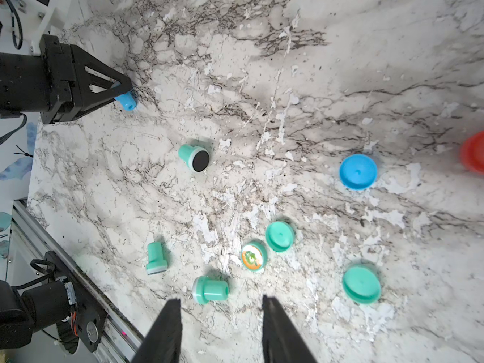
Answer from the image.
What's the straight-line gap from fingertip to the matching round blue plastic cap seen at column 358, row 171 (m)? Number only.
0.160
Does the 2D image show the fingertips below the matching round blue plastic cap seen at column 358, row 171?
yes
